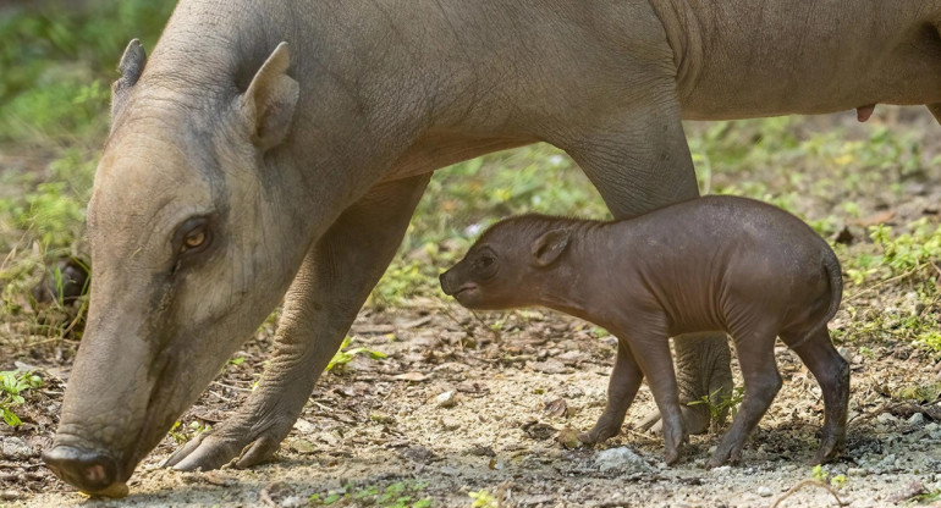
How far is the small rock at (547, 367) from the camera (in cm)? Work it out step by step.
Opposite edges: (530, 368), (569, 368)
Real size ≈ 18.8 cm
Apparent size = 569 − 530 = 39 px
Focal length ≈ 2900 px
Distance = focal length × real size / apparent size = 2900 × 18.8 / 39 = 1397.9 cm
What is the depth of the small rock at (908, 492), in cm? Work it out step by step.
Opposite edges: (888, 501), (925, 485)
Real size ≈ 12.8 cm
Apparent size = √((925 − 888)² + (501 − 485)²) = 40 px
Distance = focal length × real size / apparent size = 2900 × 12.8 / 40 = 928.0 cm
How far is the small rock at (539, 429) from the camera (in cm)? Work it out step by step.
Opposite edges: (522, 426), (553, 435)
Real size ≈ 13.4 cm
Apparent size = √((553 − 522)² + (435 − 426)²) = 32 px
Distance = focal length × real size / apparent size = 2900 × 13.4 / 32 = 1214.4 cm
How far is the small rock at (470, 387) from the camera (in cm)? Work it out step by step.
Opposite edges: (455, 388), (488, 389)
Real size ≈ 15.2 cm
Apparent size = √((488 − 455)² + (389 − 388)²) = 33 px
Distance = focal length × real size / apparent size = 2900 × 15.2 / 33 = 1335.8 cm
